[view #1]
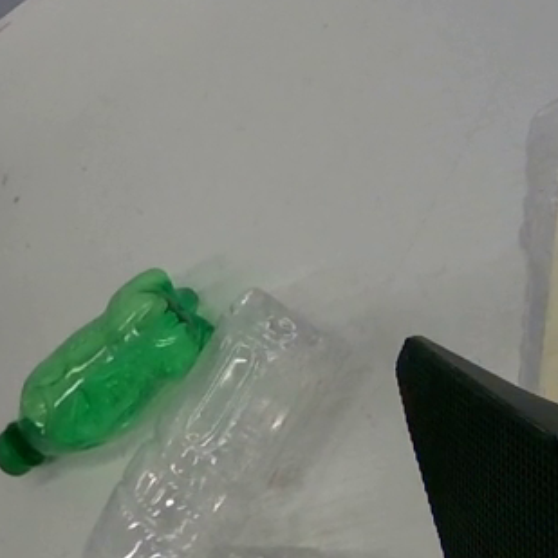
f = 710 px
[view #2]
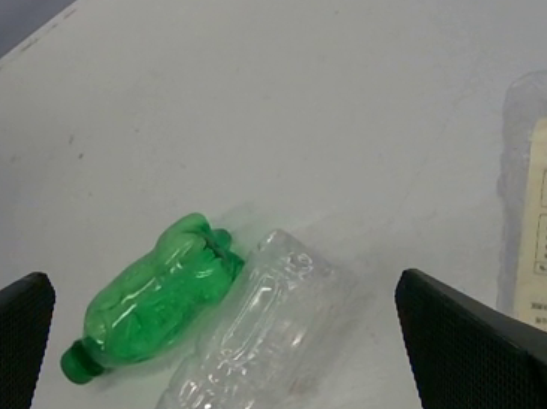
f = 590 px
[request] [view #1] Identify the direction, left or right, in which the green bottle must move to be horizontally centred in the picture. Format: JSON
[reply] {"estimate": "right"}
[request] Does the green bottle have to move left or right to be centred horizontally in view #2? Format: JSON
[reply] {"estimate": "right"}
